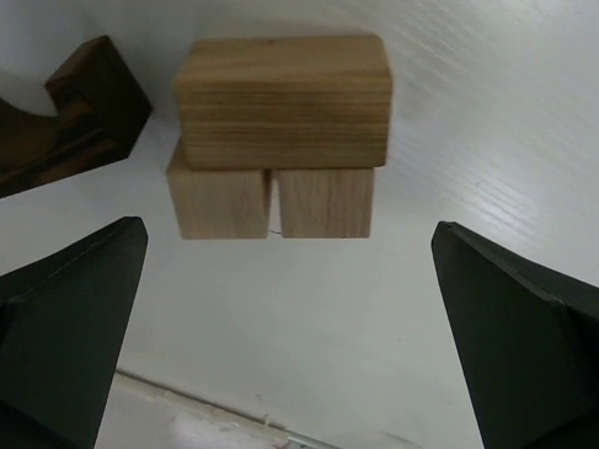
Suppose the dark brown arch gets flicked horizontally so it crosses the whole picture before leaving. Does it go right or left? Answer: Right.
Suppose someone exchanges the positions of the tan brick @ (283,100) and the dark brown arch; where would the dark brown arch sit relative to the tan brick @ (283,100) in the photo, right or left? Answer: Right.
